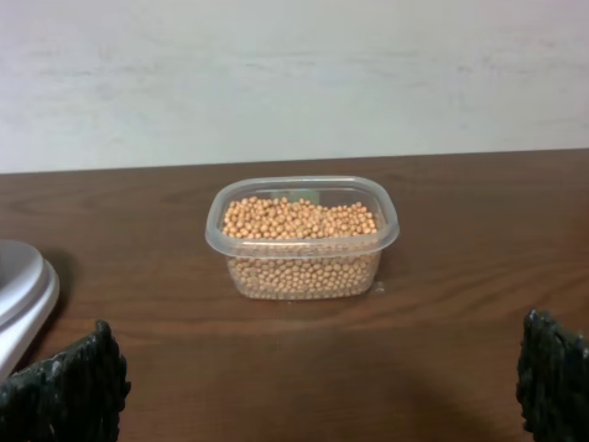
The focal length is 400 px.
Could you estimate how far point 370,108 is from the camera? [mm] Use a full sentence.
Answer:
The camera sees point 370,108 at a depth of 584 millimetres.
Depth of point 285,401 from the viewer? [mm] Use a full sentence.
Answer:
From where the picture was taken, point 285,401 is about 272 millimetres away.
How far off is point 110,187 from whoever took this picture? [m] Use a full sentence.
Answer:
In this image, the depth of point 110,187 is roughly 0.56 metres.
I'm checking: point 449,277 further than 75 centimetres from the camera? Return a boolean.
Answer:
false
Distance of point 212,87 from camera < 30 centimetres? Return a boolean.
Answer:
false
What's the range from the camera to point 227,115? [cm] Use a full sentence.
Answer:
The z-distance from the camera to point 227,115 is 58 centimetres.
